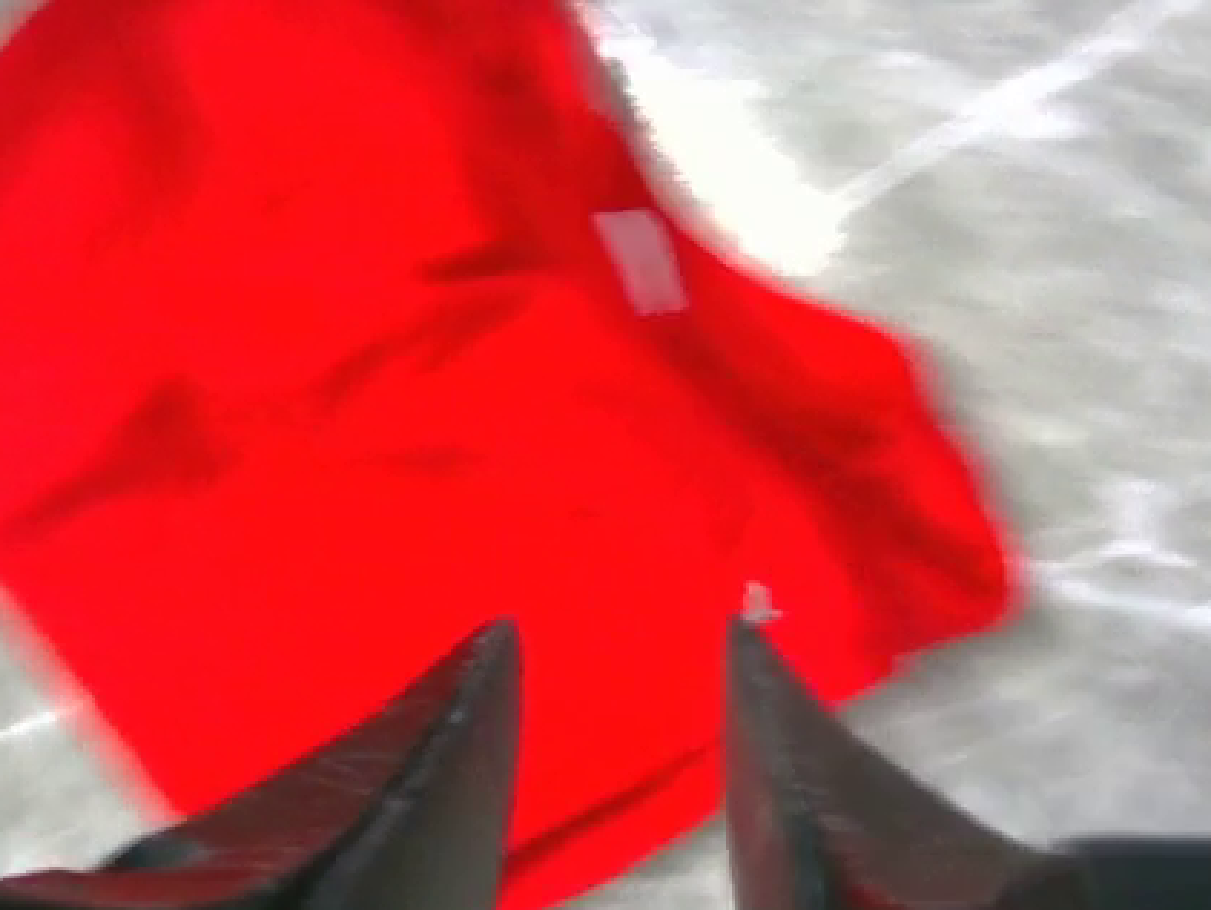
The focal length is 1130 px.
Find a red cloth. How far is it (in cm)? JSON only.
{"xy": [299, 343], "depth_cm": 25.5}
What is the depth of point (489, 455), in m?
0.25
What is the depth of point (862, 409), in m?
0.25
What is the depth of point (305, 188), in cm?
25.3
